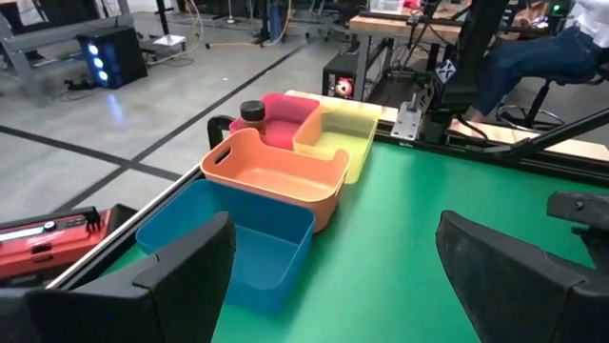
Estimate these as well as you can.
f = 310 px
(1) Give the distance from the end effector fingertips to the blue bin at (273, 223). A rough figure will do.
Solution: approx. 325 millimetres
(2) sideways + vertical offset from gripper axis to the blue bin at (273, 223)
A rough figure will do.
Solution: left by 58 millimetres / down by 154 millimetres
